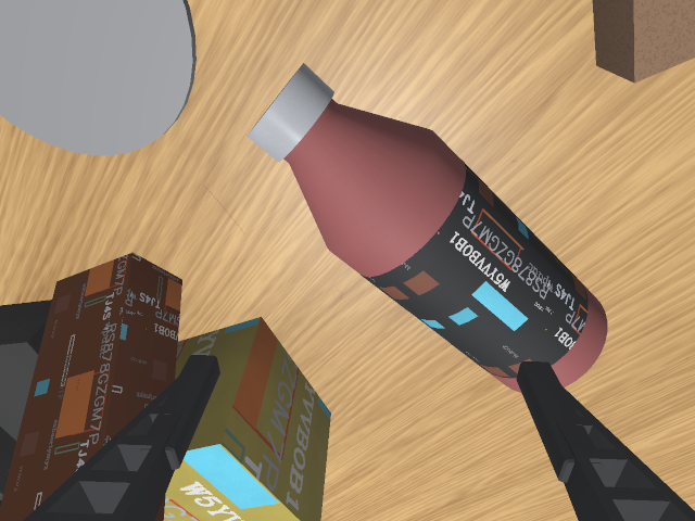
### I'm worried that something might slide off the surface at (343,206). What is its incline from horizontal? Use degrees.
28 degrees

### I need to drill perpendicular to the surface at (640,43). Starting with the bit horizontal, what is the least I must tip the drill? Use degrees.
81 degrees

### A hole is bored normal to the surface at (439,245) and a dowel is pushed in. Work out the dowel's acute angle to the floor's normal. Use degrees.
18 degrees

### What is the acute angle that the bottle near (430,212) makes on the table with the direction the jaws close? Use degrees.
43 degrees

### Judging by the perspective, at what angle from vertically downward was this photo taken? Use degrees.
35 degrees

